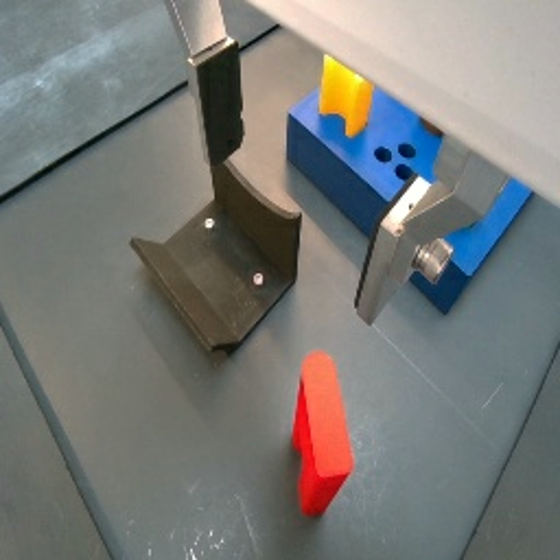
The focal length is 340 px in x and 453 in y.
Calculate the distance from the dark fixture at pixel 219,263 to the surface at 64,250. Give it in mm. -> About 167 millimetres
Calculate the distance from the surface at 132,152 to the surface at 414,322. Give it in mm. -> About 359 millimetres
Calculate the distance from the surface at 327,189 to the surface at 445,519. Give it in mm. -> About 260 millimetres
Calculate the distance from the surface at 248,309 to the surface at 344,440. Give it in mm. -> About 161 millimetres
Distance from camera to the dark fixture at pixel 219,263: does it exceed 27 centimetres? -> Yes
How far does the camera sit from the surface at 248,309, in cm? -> About 32.1 centimetres
